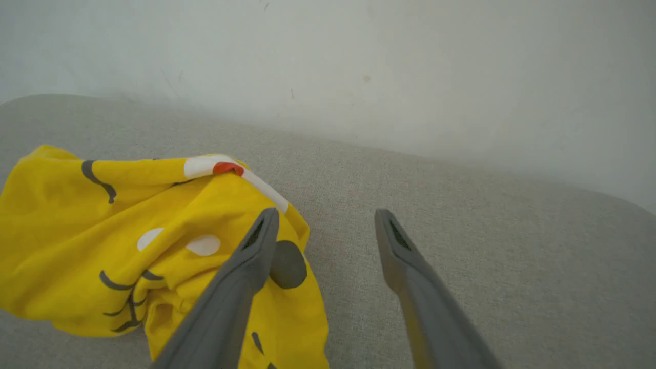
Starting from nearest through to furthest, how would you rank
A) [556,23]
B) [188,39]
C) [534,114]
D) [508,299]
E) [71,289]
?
1. [71,289]
2. [508,299]
3. [556,23]
4. [534,114]
5. [188,39]

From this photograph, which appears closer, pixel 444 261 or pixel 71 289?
pixel 71 289

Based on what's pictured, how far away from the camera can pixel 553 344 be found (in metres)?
0.180

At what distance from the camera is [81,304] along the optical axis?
0.132 meters

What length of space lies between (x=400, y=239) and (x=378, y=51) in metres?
0.332

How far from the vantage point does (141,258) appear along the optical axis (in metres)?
0.138

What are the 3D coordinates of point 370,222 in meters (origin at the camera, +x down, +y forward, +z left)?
(0.038, 0.248, -0.044)

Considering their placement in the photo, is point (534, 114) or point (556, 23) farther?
point (534, 114)

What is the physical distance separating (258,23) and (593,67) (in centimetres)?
43.9

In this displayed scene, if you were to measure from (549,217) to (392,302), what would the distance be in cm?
21.1

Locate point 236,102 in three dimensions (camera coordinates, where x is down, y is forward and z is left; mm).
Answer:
(-157, 490, 171)

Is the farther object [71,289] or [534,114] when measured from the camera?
[534,114]

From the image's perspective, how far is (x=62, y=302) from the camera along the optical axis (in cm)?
13.1

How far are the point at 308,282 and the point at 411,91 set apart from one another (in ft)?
1.079

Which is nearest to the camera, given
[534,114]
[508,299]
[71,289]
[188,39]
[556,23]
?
[71,289]

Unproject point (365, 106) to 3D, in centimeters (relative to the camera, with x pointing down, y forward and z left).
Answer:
(-12.7, 41.8, -6.5)

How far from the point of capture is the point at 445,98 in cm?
37.0

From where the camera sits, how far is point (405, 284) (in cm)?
7.4

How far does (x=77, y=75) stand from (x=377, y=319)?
797mm

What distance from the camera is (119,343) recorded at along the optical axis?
170 millimetres

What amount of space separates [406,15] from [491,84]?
0.147m

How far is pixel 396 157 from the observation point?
33.4cm

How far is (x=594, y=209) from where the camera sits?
0.930 feet
